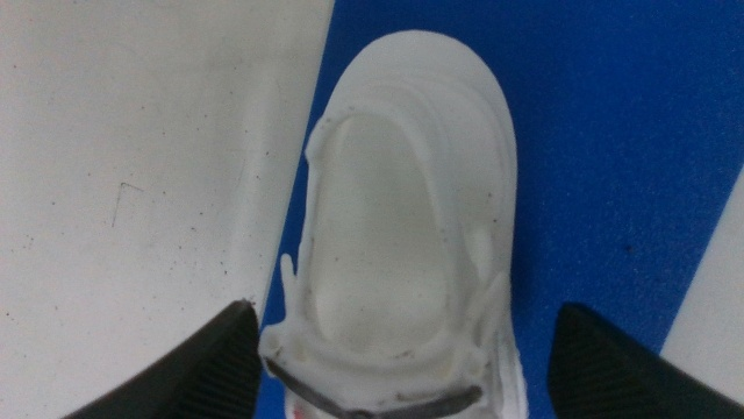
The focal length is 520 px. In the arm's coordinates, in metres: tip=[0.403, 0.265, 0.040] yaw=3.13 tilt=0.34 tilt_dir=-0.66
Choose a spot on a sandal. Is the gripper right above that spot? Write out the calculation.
Sandal: pixel (401, 233)
Spot straight below the gripper: (412, 328)
Gap right in the image ~ -0.004 m
Gap up in the image ~ 0.023 m
Image right, in the arm's axes = (cos(yaw), sin(yaw)) = (cos(3.13), sin(3.13)) = (-1.000, 0.012)
Image up, in the arm's axes = (-sin(yaw), cos(yaw)) = (-0.012, -1.000)
Move = gap right * image right + gap up * image up = -0.004 * (-1.000, 0.012) + 0.023 * (-0.012, -1.000) = (0.004, -0.023) m
Target = tip + move = (0.403, 0.265) + (0.004, -0.023) = (0.407, 0.242) m
Distance to move = sqrt(0.004**2 + (-0.023)**2) = 0.023 m
Lined up (within 0.02 m)? 0.023 >= 0.02, so no
